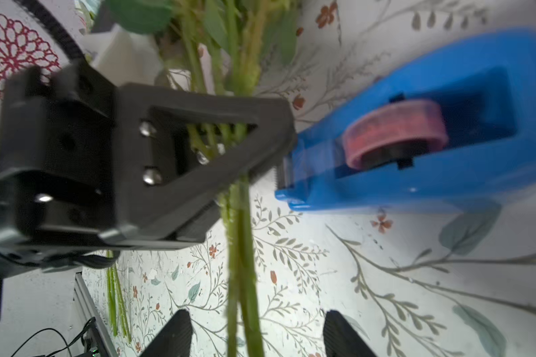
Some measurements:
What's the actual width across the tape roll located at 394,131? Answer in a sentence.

My estimate is 0.020 m.

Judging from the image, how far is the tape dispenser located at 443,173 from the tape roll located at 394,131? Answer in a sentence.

It's about 0.022 m.

